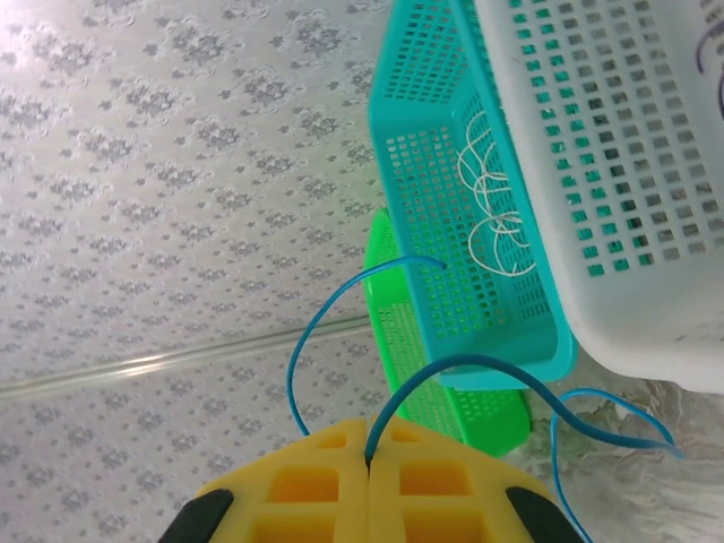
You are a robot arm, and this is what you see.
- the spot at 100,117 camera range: 49.6 cm
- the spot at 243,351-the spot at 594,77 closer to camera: The spot at 594,77
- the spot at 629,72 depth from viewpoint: 25.3 cm
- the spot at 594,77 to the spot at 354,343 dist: 83.3 cm
